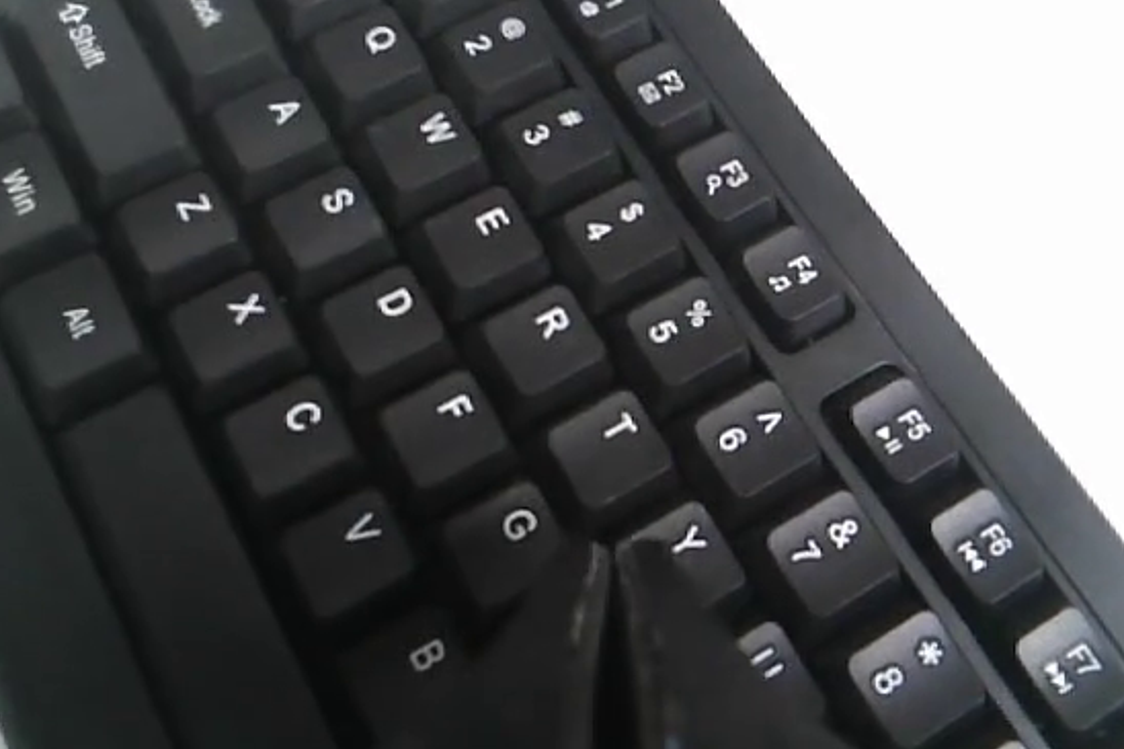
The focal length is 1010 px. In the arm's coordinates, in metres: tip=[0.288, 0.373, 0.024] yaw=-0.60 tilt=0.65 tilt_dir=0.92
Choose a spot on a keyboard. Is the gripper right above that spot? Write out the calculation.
Keyboard: at (382, 261)
Where the gripper would land: (602, 671)
Error right in the picture ≈ -0.033 m
Error up in the picture ≈ 0.060 m
Picture right, in the arm's axes = (cos(yaw), sin(yaw)) = (cos(-0.60), sin(-0.60)) = (0.825, -0.565)
Picture up, in the arm's axes = (-sin(yaw), cos(yaw)) = (0.565, 0.825)
Move = error right · picture right + error up · picture up = -0.033 · (0.825, -0.565) + 0.060 · (0.565, 0.825) = (0.007, 0.068) m
Target = tip + move = (0.288, 0.373) + (0.007, 0.068) = (0.295, 0.441) m
Length of the move = √(0.007² + 0.068²) = 0.068 m
Lined up (within 0.02 m)? 0.068 ≥ 0.02, so no
